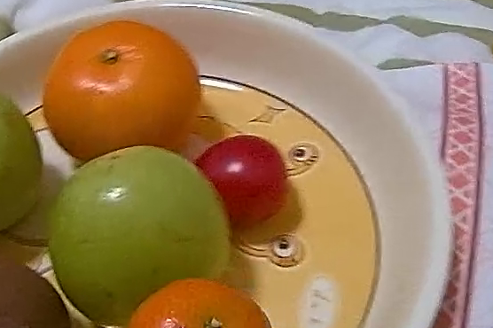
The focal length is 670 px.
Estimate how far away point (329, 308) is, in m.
0.206
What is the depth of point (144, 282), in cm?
18.0
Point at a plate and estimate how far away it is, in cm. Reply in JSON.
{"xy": [345, 273], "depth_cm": 21.3}
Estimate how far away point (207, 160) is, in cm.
22.2
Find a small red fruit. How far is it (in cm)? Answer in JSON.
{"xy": [246, 169], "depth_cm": 21.5}
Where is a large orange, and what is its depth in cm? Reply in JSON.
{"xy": [119, 85], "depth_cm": 22.1}
